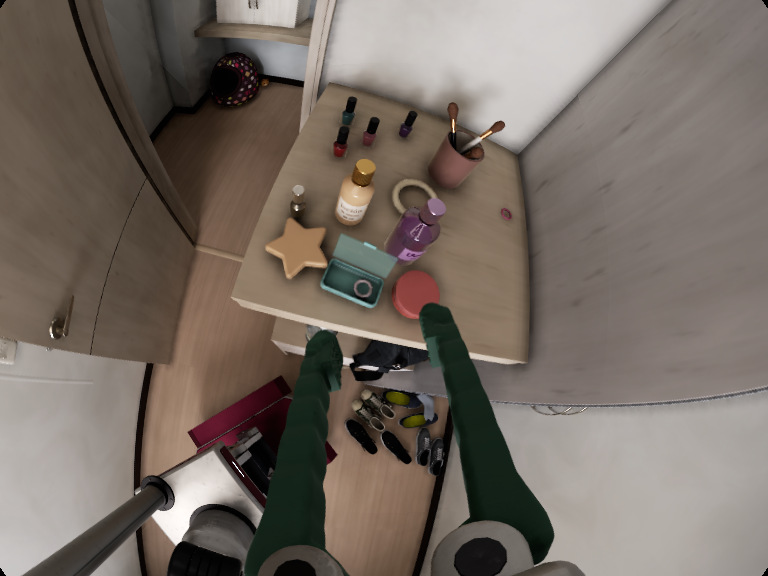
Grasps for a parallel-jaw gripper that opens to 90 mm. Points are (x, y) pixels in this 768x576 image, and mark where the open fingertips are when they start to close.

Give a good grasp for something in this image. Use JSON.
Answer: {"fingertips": [[411, 208], [439, 232]]}

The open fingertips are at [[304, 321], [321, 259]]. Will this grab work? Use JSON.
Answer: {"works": false, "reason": "finger_hits_object"}

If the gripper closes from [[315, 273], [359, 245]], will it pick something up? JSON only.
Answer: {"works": false, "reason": "finger_hits_object"}

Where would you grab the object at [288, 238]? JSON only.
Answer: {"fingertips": [[314, 294], [330, 251]]}

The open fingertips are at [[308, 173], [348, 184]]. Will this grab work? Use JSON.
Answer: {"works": false, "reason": "finger_hits_object"}

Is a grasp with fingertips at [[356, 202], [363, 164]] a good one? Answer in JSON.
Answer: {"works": true}

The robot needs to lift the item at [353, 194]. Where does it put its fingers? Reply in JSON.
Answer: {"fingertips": [[337, 166], [377, 201]]}

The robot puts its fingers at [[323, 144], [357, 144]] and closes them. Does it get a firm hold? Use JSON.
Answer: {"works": true}

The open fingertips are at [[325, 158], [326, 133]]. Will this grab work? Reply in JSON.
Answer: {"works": false, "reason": "slips"}

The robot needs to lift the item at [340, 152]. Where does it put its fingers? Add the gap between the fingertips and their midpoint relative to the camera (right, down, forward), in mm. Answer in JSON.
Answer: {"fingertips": [[329, 138], [352, 148]], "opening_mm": 41, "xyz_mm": [-68, -229, 410]}

